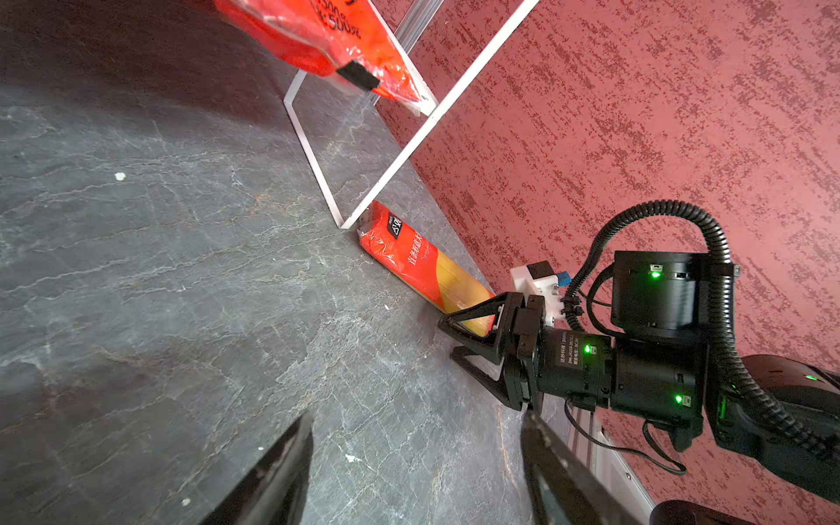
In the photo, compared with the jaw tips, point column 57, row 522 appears lower.
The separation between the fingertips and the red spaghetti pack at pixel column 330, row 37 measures 13 cm.
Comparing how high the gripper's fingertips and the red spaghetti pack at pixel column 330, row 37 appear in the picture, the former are lower.
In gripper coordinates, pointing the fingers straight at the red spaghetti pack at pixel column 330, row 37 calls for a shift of 3 cm left and 11 cm up.
